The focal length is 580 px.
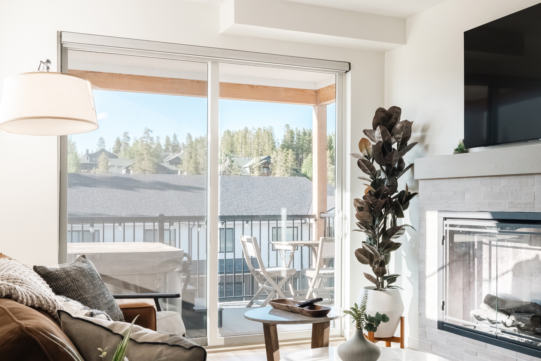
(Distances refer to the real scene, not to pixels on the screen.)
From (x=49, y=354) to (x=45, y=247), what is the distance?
9.66 ft

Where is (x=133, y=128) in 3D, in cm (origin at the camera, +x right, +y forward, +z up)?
(-102, 436, 38)

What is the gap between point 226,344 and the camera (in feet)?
14.8

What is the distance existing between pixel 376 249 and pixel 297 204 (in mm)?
871

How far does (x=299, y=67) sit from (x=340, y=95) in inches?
17.6

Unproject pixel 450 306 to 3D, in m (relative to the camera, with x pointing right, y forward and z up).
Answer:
(1.19, 3.75, -0.84)

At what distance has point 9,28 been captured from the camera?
398 centimetres

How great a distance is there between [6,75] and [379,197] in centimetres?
268

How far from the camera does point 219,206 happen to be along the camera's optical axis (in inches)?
180

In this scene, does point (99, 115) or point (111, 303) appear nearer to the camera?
point (111, 303)

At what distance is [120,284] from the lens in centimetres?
429

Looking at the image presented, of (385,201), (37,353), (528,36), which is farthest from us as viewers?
(385,201)

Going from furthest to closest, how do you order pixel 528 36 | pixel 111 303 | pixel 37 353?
pixel 528 36
pixel 111 303
pixel 37 353

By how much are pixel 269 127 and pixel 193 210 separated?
0.94 metres

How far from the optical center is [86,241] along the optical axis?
4215 mm

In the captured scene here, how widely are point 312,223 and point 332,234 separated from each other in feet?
0.68

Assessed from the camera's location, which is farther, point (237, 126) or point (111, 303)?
point (237, 126)

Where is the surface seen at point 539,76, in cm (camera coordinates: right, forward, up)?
(161, 343, 62)

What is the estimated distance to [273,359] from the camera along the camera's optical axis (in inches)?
115

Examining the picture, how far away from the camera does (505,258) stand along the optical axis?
337 centimetres

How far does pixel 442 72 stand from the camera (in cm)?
430

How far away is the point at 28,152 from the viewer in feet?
13.1
